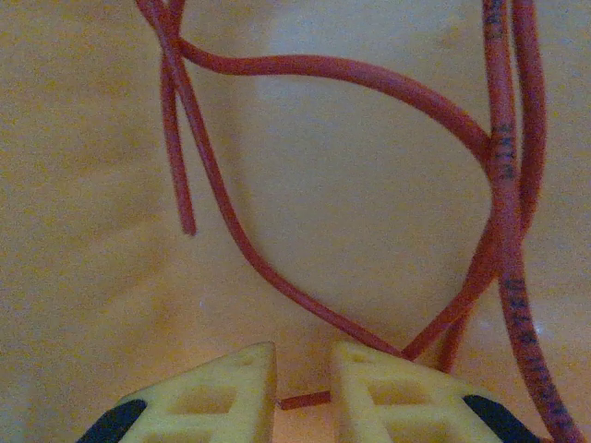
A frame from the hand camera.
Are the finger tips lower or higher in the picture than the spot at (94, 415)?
Higher.
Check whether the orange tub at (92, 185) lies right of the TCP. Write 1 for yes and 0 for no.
0
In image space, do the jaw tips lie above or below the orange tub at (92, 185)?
Below.
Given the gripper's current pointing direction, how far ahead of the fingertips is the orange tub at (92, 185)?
1.2 cm.
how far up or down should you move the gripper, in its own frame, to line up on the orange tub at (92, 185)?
Up by 4.3 cm.
